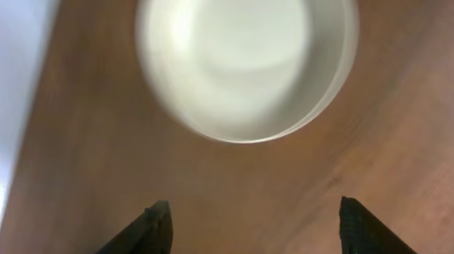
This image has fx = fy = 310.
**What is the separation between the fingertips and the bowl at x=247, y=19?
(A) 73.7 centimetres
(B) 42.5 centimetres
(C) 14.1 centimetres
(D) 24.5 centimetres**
D

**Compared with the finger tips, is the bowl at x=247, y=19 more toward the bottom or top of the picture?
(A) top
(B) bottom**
A

